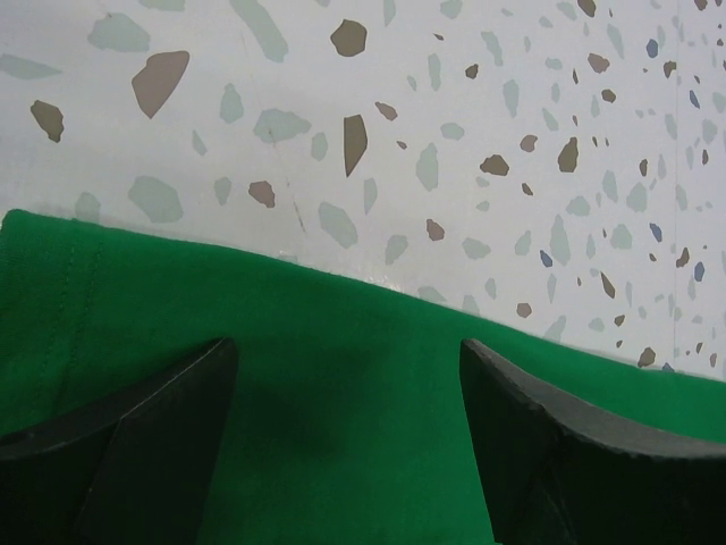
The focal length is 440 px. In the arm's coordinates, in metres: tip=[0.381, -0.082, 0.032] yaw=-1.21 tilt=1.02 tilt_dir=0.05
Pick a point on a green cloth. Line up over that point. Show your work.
Green cloth: pixel (346, 449)
Where the gripper would land: (324, 346)
Offset right in the picture ≈ 0.010 m
Offset up in the picture ≈ -0.039 m
Picture right, in the arm's axes = (cos(yaw), sin(yaw)) = (cos(-1.21), sin(-1.21)) = (0.353, -0.936)
Picture up, in the arm's axes = (-sin(yaw), cos(yaw)) = (0.936, 0.353)
Move = offset right × picture right + offset up × picture up = 0.010 × (0.353, -0.936) + (-0.039) × (0.936, 0.353) = (-0.033, -0.023) m
Goal = tip + move = (0.381, -0.082) + (-0.033, -0.023) = (0.348, -0.105) m
Distance to move = √((-0.033)² + (-0.023)²) = 0.040 m
Lined up before moving (within 0.02 m)? 0.040 ≥ 0.02, so no
